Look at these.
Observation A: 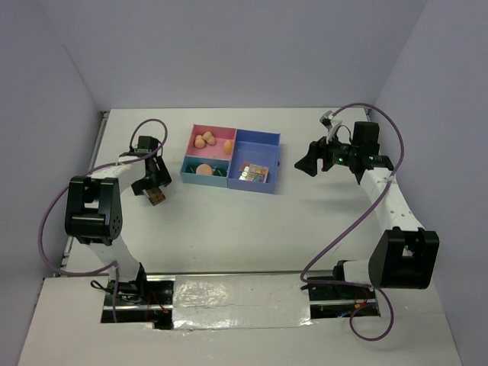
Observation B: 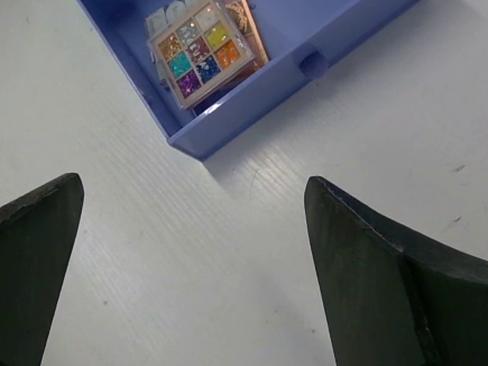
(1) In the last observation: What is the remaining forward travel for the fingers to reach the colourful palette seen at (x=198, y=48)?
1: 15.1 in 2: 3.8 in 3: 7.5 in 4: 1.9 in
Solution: 3
